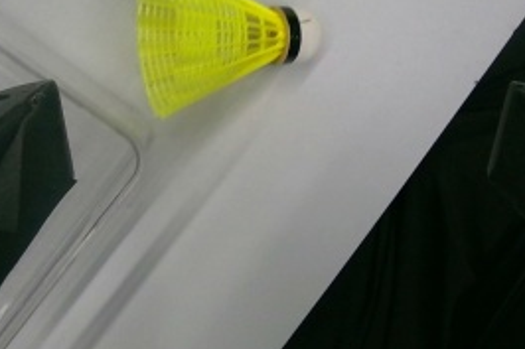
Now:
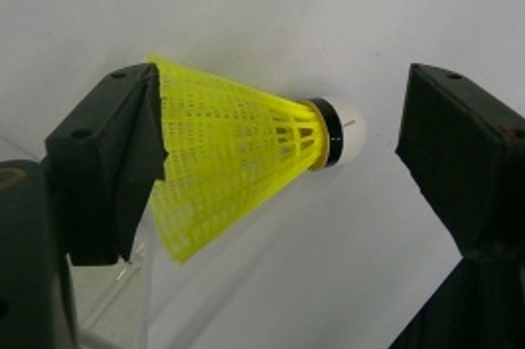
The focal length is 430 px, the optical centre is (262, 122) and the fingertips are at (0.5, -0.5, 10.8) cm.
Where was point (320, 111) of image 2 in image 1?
[286, 17]
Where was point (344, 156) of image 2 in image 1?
[301, 54]
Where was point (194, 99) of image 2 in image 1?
out of view
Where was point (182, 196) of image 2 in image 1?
[168, 69]
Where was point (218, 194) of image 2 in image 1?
[195, 73]
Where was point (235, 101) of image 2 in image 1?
[219, 2]
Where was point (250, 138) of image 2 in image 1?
[226, 33]
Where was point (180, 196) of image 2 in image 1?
[166, 69]
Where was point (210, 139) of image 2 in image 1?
[195, 29]
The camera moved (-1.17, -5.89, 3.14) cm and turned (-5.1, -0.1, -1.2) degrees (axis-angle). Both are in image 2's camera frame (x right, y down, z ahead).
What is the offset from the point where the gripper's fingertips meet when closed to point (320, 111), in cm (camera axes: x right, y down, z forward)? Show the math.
In image 1: (286, 17)
Lens distortion: small
Corrected for the turn = (286, 17) rotated by (5.1, 0.1, 1.2) degrees = (290, -24)
Parallax in y = -24 − 111 = -135 px
Pixels from centre = -24 − 122 = -146 px
Depth = (focal length × move down − pixels from centre × move ahead) ÷ parallax = (430 × (-5.89) − (-146) × 3.14) ÷ (-135) = (-2532.7 − (-458.44)) ÷ (-135) = -2074.26 ÷ (-135) = 15.4 cm
Right of the camera = (x − centre x) × depth ÷ focal length = (320 − 262) × 15.4 ÷ 430 = 2.1 cm
Down from the camera = (y − centre y) × depth ÷ focal length = (111 − 122) × 15.4 ÷ 430 = -0.4 cm
From the fingertips = (right, down, depth) − fingertips = (2.1, -0.4, 15.4) − (0.5, -0.5, 10.8) = (1.6, 0.1, 4.6) cm
Between the fingers? no
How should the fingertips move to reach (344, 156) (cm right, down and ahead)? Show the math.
In image 1: (301, 54)
Lens distortion: small
Corrected for the turn = (301, 54) rotated by (5.1, 0.1, 1.2) degrees = (304, 15)
Parallax in y = 15 − 156 = -141 px
Pixels from centre = 15 − 122 = -107 px
Depth = (focal length × move down − pixels from centre × move ahead) ÷ parallax = (430 × (-5.89) − (-107) × 3.14) ÷ (-141) = (-2532.7 − (-335.98)) ÷ (-141) = -2196.72 ÷ (-141) = 15.6 cm
Right of the camera = (x − centre x) × depth ÷ focal length = (344 − 262) × 15.6 ÷ 430 = 3.0 cm
Down from the camera = (y − centre y) × depth ÷ focal length = (156 − 122) × 15.6 ÷ 430 = 1.2 cm
From the fingertips = (right, down, depth) − fingertips = (3.0, 1.2, 15.6) − (0.5, -0.5, 10.8) = (2.5, 1.7, 4.8) cm
Between the fingers? no
